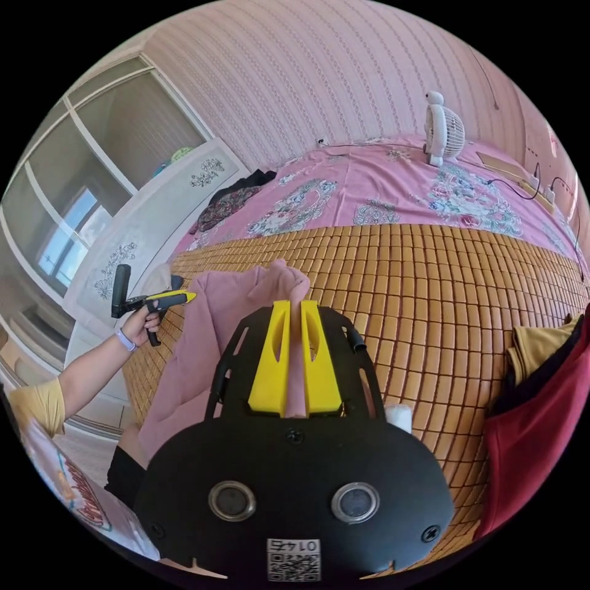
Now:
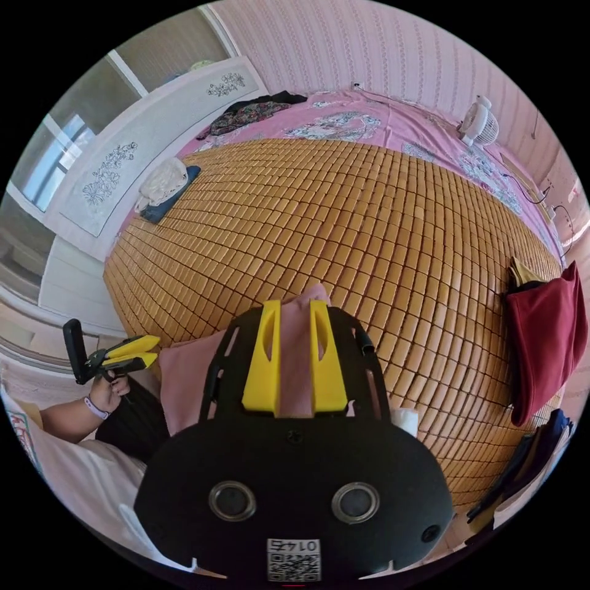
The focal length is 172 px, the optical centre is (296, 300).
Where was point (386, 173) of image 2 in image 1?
[328, 269]
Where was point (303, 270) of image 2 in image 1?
hidden
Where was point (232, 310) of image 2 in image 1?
hidden
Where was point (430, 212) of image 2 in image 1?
[379, 315]
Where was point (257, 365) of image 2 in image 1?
moved
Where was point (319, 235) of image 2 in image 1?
hidden
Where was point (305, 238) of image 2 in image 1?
hidden
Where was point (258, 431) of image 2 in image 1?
on the gripper
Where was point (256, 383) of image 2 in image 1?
moved
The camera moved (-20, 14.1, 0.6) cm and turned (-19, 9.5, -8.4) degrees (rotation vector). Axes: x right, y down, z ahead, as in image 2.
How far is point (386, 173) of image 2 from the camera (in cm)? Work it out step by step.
Match in image 1: (328, 269)
Lens distortion: too large to triangulate
Depth: about 33.5 cm
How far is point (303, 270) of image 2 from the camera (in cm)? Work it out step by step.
Match in image 1: hidden, so can't triangulate
Depth: about 30.6 cm
